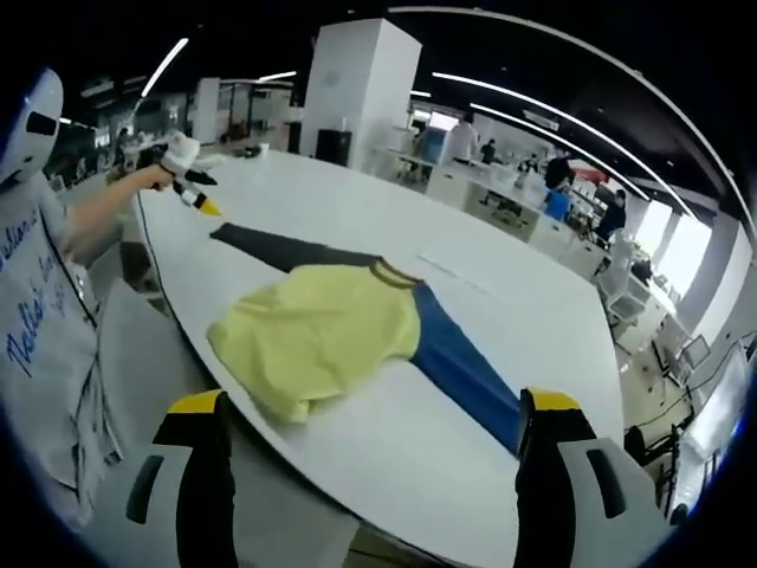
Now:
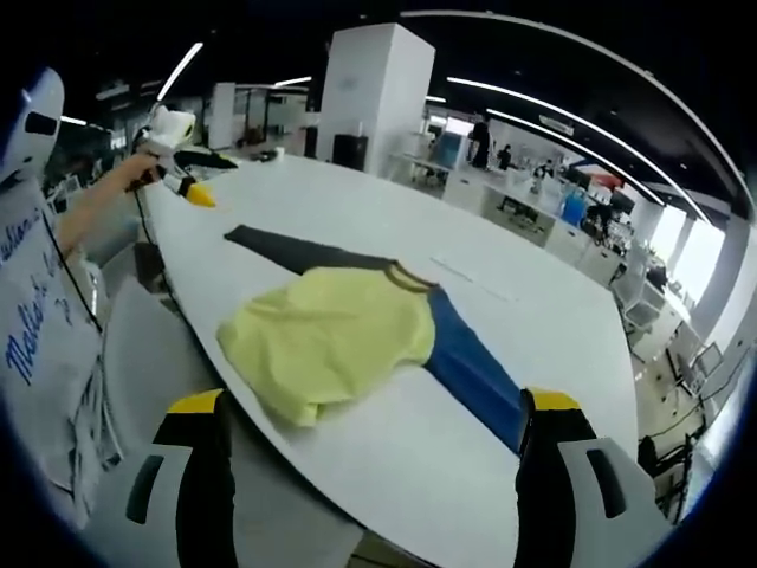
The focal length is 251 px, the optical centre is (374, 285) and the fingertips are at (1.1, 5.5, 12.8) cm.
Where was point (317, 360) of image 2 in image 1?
[308, 358]
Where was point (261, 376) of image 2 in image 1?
[254, 375]
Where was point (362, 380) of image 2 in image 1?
[351, 376]
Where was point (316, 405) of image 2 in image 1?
[307, 401]
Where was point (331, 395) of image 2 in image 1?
[323, 392]
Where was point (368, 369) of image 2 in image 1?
[357, 366]
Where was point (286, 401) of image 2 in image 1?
[279, 399]
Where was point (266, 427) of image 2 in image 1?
[259, 423]
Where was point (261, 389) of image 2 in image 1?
[254, 387]
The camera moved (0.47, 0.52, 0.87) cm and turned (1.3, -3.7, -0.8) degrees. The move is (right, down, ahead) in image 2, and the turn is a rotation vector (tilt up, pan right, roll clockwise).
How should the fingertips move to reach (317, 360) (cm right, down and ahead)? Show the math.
Same point in image 1: (308, 358)
Lens distortion: small
With the camera's turn undone = (308, 358) rotated by (-1.3, 3.7, 0.8) degrees = (324, 362)
Disparity in x = 324 − 317 = 7 px, too small to triangulate
Depth by eye ≈ 35.9 cm
Right of the camera ≈ -8.6 cm
Down from the camera ≈ 11.3 cm
From the fingertips = (right, down, depth) − fingertips = (-8.6, 11.3, 35.9) − (1.1, 5.5, 12.8) = (-9.7, 5.8, 23.1) cm
Is that point where the fingertips would close? no
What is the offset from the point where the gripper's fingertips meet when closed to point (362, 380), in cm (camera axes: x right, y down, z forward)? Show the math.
Same point in image 1: (351, 376)
Lens distortion: small
With the camera's turn undone = (351, 376) rotated by (-1.3, 3.7, 0.8) degrees = (366, 382)
Disparity in x = 366 − 362 = 4 px, too small to triangulate
Depth by eye ≈ 33.6 cm
Right of the camera ≈ -1.7 cm
Down from the camera ≈ 13.4 cm
From the fingertips = (right, down, depth) − fingertips = (-1.7, 13.4, 33.6) − (1.1, 5.5, 12.8) = (-2.8, 7.9, 20.8) cm
Is that point where the fingertips would close? no
